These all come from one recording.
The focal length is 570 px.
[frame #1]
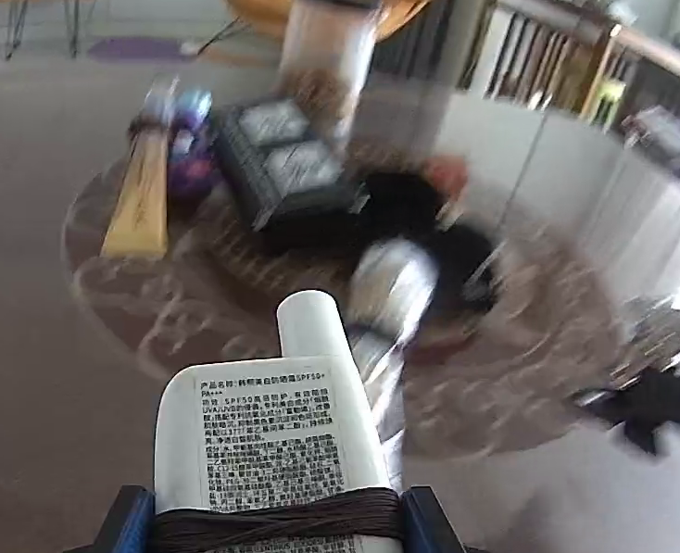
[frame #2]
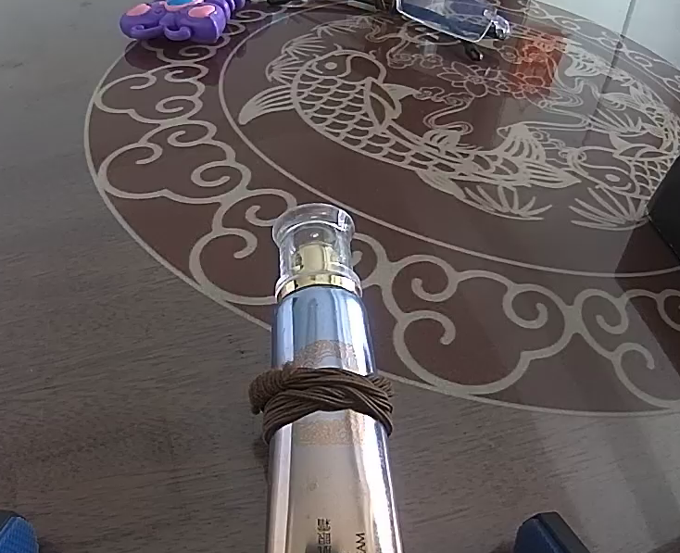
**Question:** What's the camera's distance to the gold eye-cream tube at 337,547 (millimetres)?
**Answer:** 92

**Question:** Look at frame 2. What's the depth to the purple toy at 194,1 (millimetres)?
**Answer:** 252

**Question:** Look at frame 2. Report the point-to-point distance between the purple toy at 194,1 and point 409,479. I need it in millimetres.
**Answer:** 239

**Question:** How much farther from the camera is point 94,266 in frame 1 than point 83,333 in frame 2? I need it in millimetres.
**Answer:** 134

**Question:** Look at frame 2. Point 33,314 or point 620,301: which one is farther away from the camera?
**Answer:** point 620,301

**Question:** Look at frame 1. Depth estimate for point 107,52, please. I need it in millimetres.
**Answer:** 2251

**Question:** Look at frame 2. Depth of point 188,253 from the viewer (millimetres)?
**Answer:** 162

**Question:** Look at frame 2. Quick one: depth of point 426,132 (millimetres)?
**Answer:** 217

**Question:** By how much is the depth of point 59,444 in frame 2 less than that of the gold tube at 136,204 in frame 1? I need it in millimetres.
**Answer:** 181

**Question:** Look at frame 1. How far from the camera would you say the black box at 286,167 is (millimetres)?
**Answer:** 307

